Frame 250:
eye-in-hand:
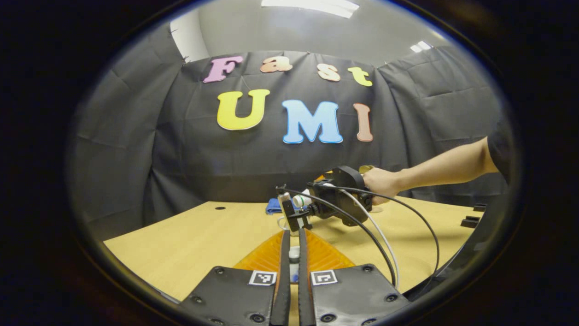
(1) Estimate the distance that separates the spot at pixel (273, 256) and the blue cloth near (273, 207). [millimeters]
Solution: They're about 603 mm apart.
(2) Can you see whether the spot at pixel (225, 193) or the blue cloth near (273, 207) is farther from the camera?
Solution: The farther one is the spot at pixel (225, 193).
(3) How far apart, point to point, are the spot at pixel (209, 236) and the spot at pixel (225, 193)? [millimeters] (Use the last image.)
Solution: It comes to 506 mm.
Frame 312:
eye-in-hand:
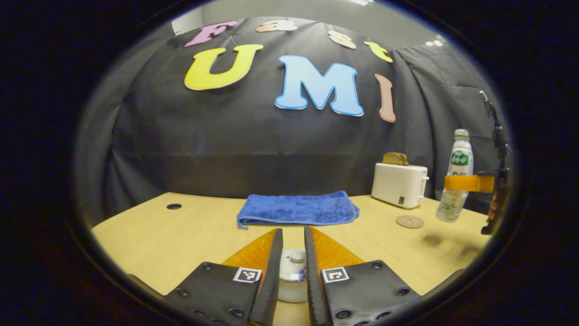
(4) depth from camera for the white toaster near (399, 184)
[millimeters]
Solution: The camera is 428 mm from the white toaster near (399, 184).
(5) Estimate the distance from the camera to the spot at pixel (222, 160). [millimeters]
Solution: The spot at pixel (222, 160) sits about 497 mm away.
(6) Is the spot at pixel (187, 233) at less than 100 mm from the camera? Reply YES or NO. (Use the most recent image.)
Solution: NO
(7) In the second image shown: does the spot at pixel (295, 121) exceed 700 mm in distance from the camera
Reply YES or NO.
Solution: NO
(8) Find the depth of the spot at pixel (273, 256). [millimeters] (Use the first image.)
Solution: Maybe 76 mm.
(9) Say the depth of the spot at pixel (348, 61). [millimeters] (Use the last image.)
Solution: 555 mm.
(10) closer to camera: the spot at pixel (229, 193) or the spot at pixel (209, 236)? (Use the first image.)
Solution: The spot at pixel (209, 236) is closer.
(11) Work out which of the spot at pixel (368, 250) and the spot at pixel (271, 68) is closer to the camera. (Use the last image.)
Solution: The spot at pixel (368, 250), by the look of it.
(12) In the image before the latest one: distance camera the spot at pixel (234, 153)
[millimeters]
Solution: Somewhere near 833 mm.
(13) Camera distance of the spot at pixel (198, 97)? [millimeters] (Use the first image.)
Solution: Roughly 848 mm.
